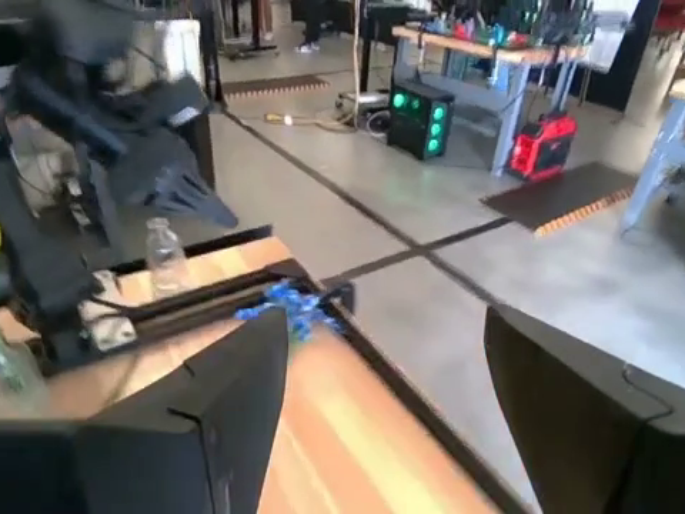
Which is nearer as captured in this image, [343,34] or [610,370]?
[610,370]

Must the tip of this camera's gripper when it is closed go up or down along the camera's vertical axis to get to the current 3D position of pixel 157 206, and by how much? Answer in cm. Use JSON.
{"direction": "up", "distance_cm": 6.0}

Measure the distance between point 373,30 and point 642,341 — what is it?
343.7cm

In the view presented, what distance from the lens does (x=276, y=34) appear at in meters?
5.742

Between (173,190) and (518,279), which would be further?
(518,279)

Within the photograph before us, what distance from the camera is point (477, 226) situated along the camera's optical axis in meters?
2.808

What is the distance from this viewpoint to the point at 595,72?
4.851m

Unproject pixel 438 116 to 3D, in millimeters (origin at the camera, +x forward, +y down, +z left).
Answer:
(3511, -1063, -727)

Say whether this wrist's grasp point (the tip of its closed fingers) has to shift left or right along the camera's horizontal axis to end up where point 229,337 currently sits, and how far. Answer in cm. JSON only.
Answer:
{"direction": "left", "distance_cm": 3.1}

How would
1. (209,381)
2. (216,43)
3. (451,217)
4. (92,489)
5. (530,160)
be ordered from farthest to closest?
(216,43)
(530,160)
(451,217)
(209,381)
(92,489)

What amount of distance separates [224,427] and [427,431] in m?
0.565

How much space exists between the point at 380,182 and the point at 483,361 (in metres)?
1.753

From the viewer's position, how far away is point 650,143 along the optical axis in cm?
424.6

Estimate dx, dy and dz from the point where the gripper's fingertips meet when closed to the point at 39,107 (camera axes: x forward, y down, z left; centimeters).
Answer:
(26.5, -14.0, 25.8)

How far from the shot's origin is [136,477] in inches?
1.78

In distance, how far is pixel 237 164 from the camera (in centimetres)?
343.2

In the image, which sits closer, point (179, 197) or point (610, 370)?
point (610, 370)

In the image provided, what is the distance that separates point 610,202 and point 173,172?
11.260ft

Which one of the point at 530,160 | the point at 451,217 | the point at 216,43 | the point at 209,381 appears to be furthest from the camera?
the point at 216,43

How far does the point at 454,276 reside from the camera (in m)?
2.352

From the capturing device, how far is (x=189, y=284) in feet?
2.655

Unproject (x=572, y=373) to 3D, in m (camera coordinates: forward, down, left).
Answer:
(0.074, 0.018, -0.036)

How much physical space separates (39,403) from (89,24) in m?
0.477

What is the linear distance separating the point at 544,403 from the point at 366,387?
58.6 centimetres

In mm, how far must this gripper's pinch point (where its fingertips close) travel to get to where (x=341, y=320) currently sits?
638

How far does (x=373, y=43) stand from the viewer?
15.274 feet

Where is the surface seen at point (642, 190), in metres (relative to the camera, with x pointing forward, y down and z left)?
(2.852, -0.407, -1.843)
